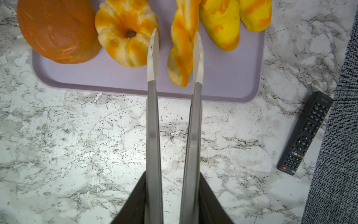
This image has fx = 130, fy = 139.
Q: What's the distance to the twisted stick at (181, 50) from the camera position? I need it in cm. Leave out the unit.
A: 16.8
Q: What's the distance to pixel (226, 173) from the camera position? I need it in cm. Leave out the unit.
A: 26.1
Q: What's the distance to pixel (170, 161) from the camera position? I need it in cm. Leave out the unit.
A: 24.0
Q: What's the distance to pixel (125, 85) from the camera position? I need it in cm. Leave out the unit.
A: 21.4
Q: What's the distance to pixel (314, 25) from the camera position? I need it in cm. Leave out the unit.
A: 26.8
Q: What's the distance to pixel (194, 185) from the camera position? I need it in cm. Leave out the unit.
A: 7.7
